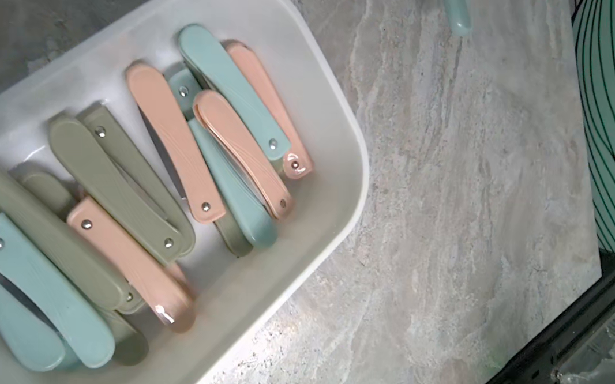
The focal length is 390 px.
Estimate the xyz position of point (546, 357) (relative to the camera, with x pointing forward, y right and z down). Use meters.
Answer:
(0.482, 0.289, 0.191)

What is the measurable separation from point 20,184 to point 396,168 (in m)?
0.29

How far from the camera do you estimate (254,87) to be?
27.4cm

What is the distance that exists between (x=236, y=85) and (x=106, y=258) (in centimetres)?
13.3

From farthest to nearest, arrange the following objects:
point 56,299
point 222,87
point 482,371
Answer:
point 482,371
point 222,87
point 56,299

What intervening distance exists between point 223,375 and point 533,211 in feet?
1.32

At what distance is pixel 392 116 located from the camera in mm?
364

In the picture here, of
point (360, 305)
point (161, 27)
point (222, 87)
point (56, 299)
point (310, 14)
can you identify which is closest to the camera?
point (56, 299)

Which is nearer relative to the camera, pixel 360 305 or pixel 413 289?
pixel 360 305

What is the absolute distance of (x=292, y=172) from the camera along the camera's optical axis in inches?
11.54

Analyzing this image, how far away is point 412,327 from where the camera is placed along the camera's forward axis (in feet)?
1.24

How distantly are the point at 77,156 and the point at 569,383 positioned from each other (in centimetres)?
61.5

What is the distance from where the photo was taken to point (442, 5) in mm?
392

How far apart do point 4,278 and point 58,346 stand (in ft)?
0.15

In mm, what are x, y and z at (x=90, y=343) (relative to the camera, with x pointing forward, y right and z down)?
(211, -127, 83)

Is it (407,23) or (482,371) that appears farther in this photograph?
(482,371)

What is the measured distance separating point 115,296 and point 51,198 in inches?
2.48

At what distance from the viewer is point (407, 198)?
1.228 ft

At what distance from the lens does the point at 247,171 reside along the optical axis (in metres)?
0.27

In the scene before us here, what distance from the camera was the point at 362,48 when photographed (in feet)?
1.12

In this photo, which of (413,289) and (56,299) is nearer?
(56,299)

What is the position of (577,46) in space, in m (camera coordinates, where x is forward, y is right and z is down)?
(0.574, 0.360, -0.179)

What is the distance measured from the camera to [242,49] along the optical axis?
27.1 centimetres
